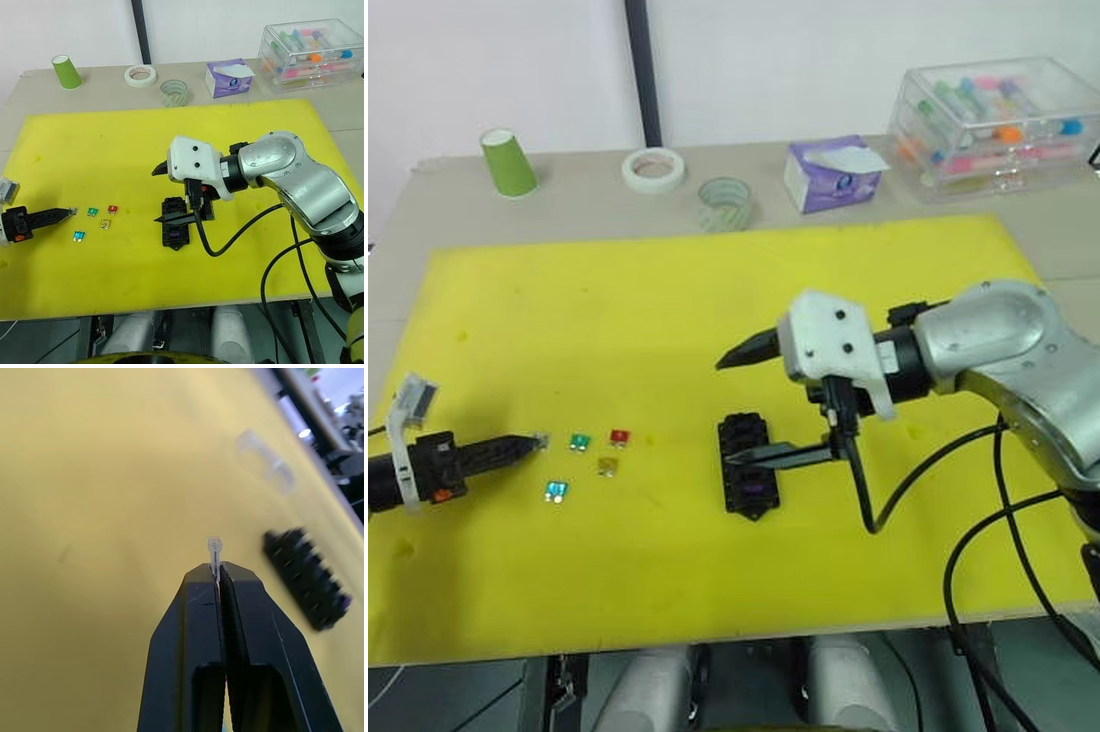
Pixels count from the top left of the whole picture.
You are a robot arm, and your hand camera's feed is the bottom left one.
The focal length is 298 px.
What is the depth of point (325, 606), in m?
0.265
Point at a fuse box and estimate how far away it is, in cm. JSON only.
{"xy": [305, 588], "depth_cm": 26.8}
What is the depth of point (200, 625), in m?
0.064
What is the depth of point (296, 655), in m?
0.061
